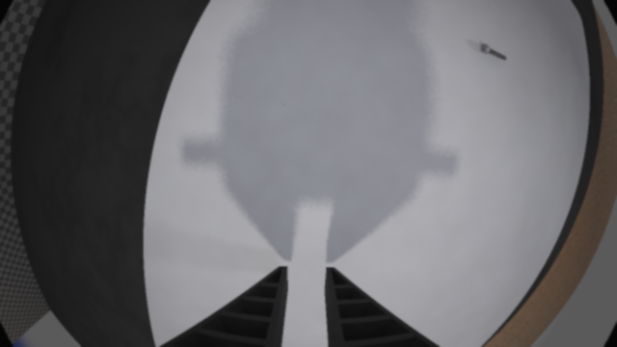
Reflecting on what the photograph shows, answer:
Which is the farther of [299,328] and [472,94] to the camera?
[299,328]

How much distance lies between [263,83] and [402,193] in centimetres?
7.8

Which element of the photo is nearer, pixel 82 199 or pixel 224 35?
pixel 224 35

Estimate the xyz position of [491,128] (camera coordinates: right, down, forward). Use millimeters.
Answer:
(98, -24, 83)

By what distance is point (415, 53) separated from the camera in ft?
0.256

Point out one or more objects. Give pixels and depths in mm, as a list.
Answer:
- bolt [486, 49]: 70 mm

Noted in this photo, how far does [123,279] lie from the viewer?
0.112 m

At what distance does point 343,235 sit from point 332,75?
71 mm

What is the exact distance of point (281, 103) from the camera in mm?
85

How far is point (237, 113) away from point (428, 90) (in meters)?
0.086

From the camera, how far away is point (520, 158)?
8.4 cm

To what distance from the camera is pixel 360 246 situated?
96mm

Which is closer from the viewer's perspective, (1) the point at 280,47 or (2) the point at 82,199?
(1) the point at 280,47

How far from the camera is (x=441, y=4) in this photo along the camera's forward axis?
0.071m

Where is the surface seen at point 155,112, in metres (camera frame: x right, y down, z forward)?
(-0.079, -0.032, 0.087)

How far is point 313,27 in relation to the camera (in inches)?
3.06

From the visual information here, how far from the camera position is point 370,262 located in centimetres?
9.8

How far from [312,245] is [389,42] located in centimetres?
10.0
